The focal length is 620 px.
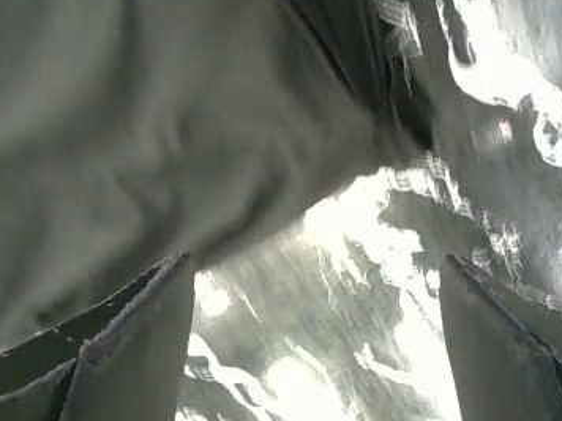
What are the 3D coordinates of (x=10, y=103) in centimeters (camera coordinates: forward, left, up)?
(28.3, 12.1, 4.8)

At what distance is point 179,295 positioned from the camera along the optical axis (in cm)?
13.7

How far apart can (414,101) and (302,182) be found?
0.063 meters

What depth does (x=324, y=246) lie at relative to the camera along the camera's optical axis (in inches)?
11.78

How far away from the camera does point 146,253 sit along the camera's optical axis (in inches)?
12.63

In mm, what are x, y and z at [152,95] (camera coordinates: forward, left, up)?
(269, 55, 50)

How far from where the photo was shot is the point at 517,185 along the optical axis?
10.35 inches

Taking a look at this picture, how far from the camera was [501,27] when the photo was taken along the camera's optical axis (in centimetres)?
22.7

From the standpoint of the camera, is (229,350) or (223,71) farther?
(229,350)

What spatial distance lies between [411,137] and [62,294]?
0.689 ft

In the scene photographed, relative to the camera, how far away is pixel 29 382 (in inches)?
3.11

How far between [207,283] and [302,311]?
0.051 metres

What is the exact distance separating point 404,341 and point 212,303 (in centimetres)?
10.4

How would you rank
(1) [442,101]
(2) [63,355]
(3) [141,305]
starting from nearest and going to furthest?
(2) [63,355]
(3) [141,305]
(1) [442,101]

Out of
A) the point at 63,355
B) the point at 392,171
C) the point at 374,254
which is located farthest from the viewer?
the point at 374,254

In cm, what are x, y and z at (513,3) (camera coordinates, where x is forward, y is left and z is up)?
(22.1, -8.6, 7.7)

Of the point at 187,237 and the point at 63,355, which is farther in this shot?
the point at 187,237

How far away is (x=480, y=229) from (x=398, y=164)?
0.051m

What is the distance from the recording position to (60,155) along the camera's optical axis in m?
0.295

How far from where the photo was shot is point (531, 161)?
255 millimetres

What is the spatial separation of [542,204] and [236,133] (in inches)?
5.46

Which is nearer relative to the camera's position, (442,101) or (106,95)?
(442,101)

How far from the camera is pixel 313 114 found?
261mm
